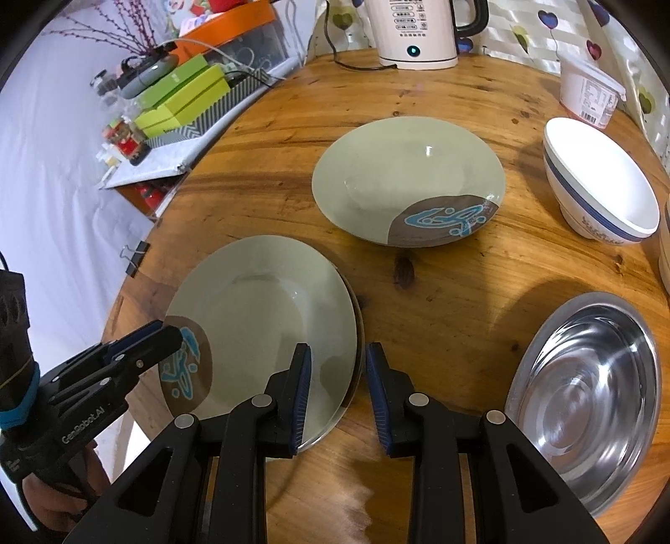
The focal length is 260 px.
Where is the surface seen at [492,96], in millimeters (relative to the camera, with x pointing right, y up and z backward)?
(206, 245, -221)

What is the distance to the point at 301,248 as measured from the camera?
15.1 centimetres

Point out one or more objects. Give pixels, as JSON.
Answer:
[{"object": "steel bowl", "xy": [586, 393]}, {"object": "blue band", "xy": [583, 204]}, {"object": "white tub", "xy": [591, 90]}]

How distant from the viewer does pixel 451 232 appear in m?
0.141

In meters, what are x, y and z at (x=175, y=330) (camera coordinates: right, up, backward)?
(-0.107, -0.031, -0.147)

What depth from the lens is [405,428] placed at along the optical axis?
0.223 ft

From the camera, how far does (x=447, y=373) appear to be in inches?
5.05

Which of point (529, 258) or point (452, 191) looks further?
point (452, 191)

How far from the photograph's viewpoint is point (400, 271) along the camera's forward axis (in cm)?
16.2

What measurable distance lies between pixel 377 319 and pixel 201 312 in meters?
0.121

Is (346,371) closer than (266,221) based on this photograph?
Yes

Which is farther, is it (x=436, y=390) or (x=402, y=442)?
(x=436, y=390)

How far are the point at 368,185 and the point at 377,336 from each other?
11.4 centimetres

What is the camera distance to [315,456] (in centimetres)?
12.8

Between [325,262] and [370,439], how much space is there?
103 mm

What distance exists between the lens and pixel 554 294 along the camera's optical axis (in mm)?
123

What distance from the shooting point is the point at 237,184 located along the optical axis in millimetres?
256

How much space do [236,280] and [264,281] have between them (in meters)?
0.023
